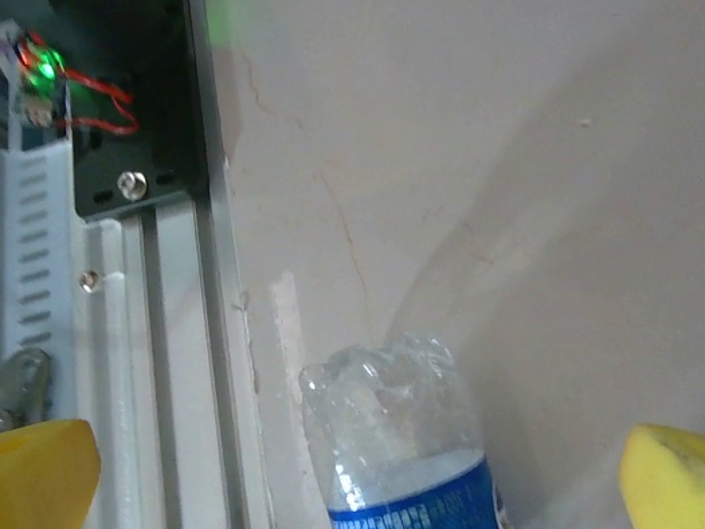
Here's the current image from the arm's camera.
Seen from the camera, point (x=402, y=12) lies at a depth of 25.7 cm.
Seen from the camera, the blue-labelled bottle seen at (x=415, y=514) lies at a depth of 15.0 cm.
Seen from the camera, point (x=500, y=133) lies at a depth of 23.1 cm.
Seen from the camera, point (x=316, y=202) lies at a depth of 24.3 cm.
Seen from the camera, point (x=365, y=87) lies at a depth of 25.1 cm.
Seen from the camera, point (x=575, y=287) lies at a depth of 20.8 cm.
Looking through the camera, point (x=422, y=137) is about 23.8 cm away.
Point (x=308, y=27) appears at a camera distance of 26.7 cm.
